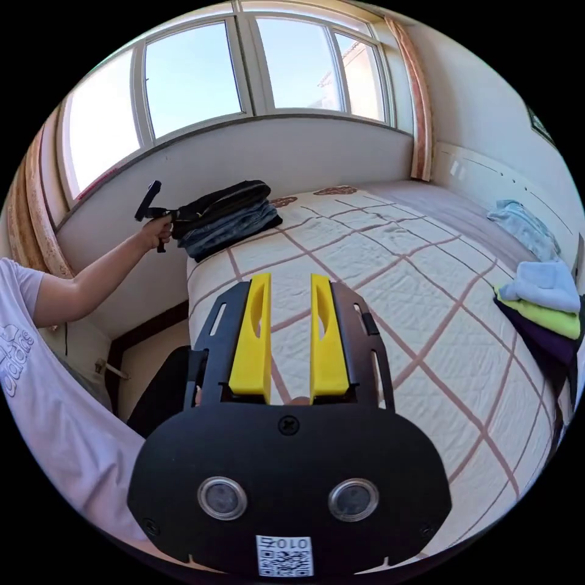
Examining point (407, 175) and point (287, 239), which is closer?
point (287, 239)

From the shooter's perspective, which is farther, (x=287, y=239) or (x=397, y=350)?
(x=287, y=239)

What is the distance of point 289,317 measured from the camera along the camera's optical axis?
31.0 centimetres

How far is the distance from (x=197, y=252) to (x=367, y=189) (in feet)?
3.449

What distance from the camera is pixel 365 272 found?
0.371m

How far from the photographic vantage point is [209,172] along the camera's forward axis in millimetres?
677

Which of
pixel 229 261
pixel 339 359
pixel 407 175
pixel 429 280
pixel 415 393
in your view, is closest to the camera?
pixel 339 359

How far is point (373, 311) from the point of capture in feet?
0.946

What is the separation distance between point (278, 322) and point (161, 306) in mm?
1165

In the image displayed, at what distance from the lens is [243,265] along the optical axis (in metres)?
0.445

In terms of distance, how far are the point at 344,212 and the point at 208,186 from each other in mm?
706

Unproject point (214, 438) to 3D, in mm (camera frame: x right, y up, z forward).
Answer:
(-25, -44, 39)

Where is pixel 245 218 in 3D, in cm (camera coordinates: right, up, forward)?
(-17.1, 28.2, 54.8)

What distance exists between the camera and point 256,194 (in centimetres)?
51.7

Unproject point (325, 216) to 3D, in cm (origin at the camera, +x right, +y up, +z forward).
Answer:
(12.8, 32.3, 62.0)

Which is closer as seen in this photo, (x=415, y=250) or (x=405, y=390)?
(x=405, y=390)

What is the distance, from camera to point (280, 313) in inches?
12.60

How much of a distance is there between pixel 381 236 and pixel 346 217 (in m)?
0.179

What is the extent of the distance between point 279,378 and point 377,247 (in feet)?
1.390

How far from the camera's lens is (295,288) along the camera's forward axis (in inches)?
14.20

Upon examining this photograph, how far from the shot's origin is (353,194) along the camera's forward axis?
825 millimetres

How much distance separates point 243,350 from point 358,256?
419 millimetres

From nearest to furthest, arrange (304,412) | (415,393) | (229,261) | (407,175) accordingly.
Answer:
(304,412)
(415,393)
(229,261)
(407,175)
